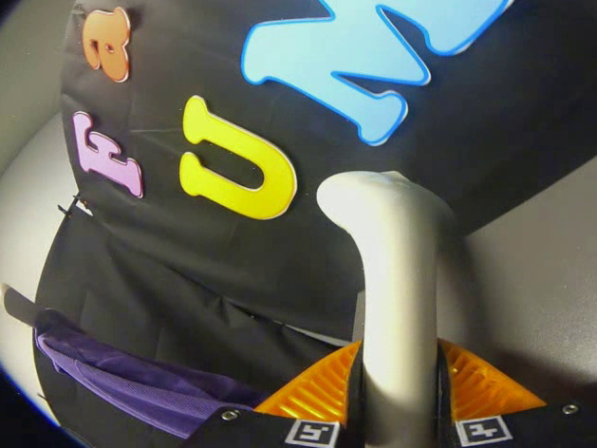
* **measured depth of the spot at pixel 166,106 (millimetres):** 611
* **lens-to-garment steamer seen at 396,303 distance (millimetres):** 120
* **depth to the black cloth wall seen at 586,46 (millimetres):** 188
* **the spot at pixel 231,15 depth from viewpoint (millimetres):** 383
* **the spot at pixel 307,429 ↔ the garment steamer seen at 396,303 distance (millimetres):** 71
* **distance camera to the spot at pixel 307,429 (millimetres):** 71
